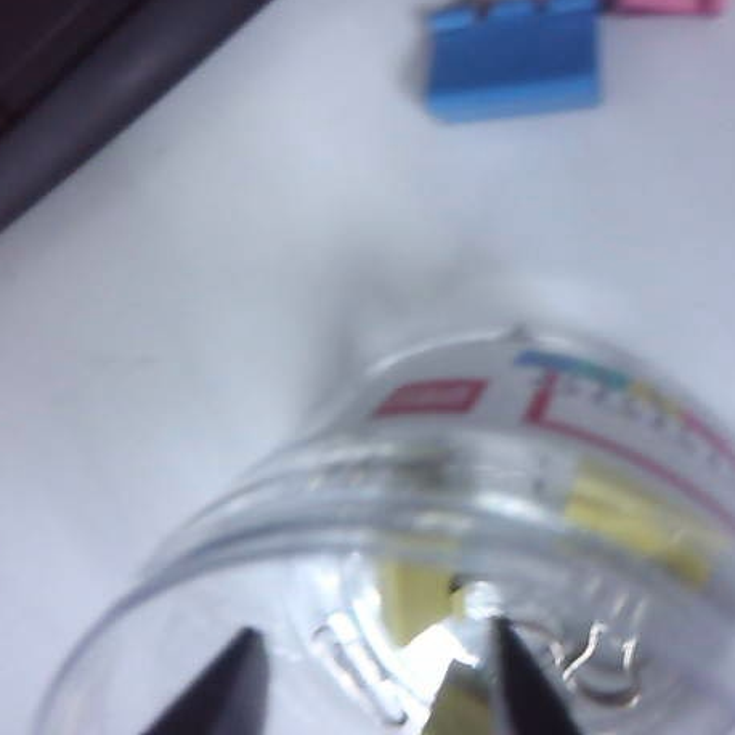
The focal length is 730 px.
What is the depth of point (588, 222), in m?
0.116
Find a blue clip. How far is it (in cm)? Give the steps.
Position in the image: (514, 56)
Opposite edges: (425, 66), (599, 48)
Size in the image = sqrt((599 - 425)^2 + (66 - 48)^2) = 175 px
Actual size ≈ 2.5 cm
Distance from the camera = focal length * actual size / size in the image = 730 * 2.5 / 175 = 10.4 cm
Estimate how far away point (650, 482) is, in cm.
13.0
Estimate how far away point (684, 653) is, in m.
0.131
